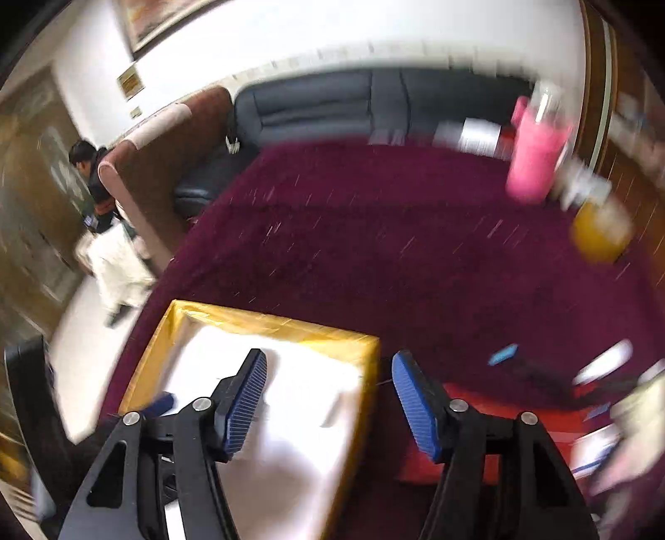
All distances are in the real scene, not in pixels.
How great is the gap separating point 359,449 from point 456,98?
1369mm

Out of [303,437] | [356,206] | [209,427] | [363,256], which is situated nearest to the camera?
[209,427]

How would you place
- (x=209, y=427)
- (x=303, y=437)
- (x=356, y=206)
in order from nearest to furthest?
(x=209, y=427) → (x=303, y=437) → (x=356, y=206)

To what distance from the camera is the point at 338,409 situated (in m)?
0.18

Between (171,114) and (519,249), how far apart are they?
4.889 ft

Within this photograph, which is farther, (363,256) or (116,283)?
(116,283)

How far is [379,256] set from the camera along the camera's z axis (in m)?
0.29

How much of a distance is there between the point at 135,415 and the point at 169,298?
29.2cm

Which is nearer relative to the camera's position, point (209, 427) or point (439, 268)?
point (209, 427)

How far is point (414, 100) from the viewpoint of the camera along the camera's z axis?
0.99m

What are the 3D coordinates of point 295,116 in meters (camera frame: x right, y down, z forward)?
(-0.189, -0.818, 1.178)

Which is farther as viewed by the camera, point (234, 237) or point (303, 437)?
point (234, 237)

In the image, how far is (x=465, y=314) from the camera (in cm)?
22.4

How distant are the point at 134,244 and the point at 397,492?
164.4 cm

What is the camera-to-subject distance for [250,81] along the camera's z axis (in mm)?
1258

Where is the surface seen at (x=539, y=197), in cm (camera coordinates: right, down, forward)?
(33.1, -12.4, 30.1)

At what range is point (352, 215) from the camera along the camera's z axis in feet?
1.11

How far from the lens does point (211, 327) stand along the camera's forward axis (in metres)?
0.25

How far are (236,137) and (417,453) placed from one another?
1.61 meters

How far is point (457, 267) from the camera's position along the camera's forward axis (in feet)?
0.85

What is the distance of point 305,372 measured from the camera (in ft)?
0.65

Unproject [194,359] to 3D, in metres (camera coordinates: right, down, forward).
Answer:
(-0.147, 0.094, 0.232)
